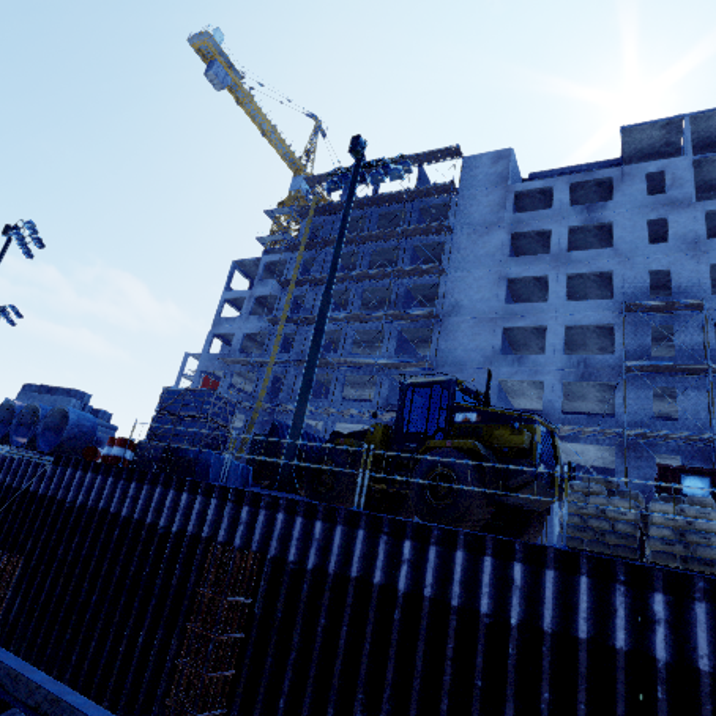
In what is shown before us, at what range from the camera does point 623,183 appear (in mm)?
37169

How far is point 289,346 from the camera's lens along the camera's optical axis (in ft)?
159

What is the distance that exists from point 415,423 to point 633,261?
18.2 meters

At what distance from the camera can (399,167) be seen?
1568cm

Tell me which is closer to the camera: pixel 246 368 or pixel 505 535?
pixel 505 535

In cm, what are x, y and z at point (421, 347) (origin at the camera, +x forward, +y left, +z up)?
(4463, -541, 101)

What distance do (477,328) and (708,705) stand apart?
3122cm

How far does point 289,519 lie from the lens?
37.2 ft

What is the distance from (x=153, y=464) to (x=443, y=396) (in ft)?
29.5

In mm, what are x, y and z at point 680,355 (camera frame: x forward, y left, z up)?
(31431, -18944, 246)

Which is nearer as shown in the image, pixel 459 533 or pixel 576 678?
pixel 576 678

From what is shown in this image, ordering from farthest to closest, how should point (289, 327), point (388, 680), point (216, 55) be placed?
1. point (216, 55)
2. point (289, 327)
3. point (388, 680)

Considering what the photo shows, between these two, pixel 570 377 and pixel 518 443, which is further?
pixel 570 377

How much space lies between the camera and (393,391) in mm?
40757

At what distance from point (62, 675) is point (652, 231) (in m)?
41.4

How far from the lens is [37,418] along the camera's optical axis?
17.2m

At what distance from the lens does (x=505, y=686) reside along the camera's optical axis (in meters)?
8.49

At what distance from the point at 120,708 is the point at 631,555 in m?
11.0

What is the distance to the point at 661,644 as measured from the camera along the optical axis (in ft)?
25.9

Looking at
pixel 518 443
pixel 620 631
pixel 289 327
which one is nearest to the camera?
pixel 620 631

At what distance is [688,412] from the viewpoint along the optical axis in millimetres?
30169

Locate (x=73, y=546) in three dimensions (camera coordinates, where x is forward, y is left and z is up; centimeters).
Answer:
(1369, 791, -519)

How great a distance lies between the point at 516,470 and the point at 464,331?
2690 centimetres
